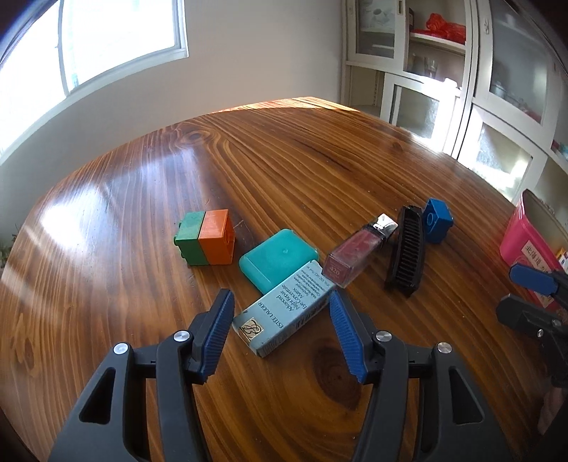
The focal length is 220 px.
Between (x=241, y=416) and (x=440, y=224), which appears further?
(x=440, y=224)

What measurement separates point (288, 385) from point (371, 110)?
1648 millimetres

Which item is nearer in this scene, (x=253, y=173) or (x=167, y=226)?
(x=167, y=226)

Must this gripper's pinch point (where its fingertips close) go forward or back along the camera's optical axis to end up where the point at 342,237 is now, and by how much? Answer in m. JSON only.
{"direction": "forward", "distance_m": 0.056}

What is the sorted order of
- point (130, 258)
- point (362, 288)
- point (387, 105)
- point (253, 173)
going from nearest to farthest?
1. point (362, 288)
2. point (130, 258)
3. point (253, 173)
4. point (387, 105)

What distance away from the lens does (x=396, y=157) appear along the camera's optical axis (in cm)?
30.2

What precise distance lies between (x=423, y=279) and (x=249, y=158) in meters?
0.265

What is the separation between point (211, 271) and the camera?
165mm

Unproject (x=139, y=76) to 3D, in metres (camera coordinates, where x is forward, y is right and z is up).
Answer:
(0.643, -0.658, 0.747)

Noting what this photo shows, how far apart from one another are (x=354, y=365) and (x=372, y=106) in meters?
1.809

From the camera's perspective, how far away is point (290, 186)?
0.242 metres

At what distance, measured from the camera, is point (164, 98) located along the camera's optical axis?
2.581 feet

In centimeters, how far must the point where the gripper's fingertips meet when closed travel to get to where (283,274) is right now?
1.6

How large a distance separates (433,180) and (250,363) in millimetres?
327

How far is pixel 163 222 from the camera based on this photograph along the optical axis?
208 mm

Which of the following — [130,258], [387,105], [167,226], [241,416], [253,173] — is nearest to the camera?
[241,416]

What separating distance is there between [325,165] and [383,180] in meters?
0.080

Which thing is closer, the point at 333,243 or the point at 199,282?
the point at 199,282

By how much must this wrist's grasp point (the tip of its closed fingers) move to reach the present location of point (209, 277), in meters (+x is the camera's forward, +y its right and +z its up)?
(0.031, -0.055, 0.003)

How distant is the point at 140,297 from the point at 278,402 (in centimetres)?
13.1

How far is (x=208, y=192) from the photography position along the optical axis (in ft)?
0.788

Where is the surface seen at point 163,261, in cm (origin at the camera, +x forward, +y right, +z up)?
(17.2, -10.3, -2.1)

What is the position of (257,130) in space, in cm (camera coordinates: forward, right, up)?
(38.1, -4.4, 20.3)

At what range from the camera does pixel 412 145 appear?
35.1cm

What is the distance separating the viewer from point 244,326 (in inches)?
4.36

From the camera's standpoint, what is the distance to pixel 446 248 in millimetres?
171

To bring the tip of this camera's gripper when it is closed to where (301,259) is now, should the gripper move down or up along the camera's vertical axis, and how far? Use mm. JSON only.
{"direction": "up", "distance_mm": 19}
